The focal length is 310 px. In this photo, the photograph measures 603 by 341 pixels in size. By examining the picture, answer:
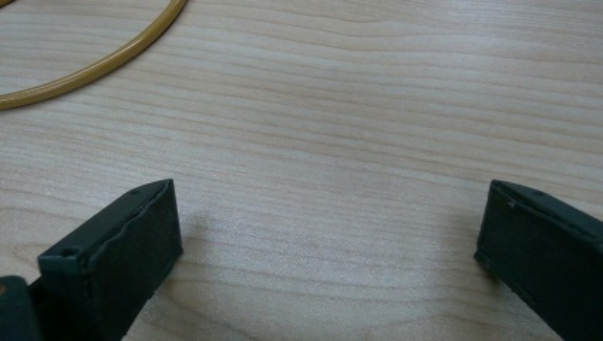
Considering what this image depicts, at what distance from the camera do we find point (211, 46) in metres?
0.153

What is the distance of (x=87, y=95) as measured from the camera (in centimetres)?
14.3

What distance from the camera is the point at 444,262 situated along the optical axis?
114 mm

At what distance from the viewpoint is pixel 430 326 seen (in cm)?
10.6

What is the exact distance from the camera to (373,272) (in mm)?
111
